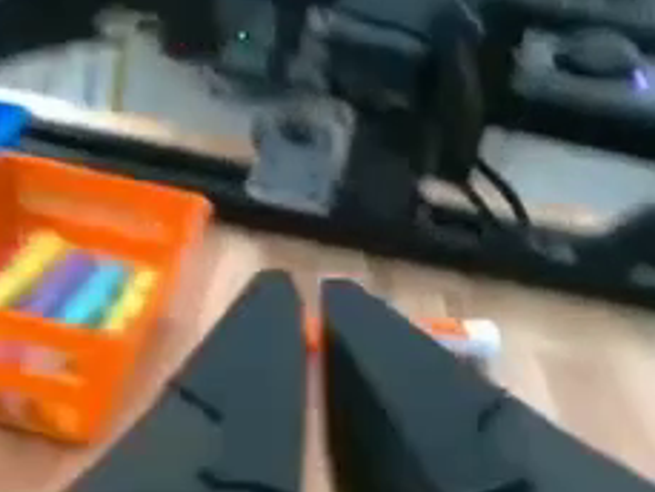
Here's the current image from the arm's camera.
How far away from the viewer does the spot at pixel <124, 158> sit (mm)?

602 millimeters

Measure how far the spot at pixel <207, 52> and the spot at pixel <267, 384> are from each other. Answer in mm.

254 millimeters

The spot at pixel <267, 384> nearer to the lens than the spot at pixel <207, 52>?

yes

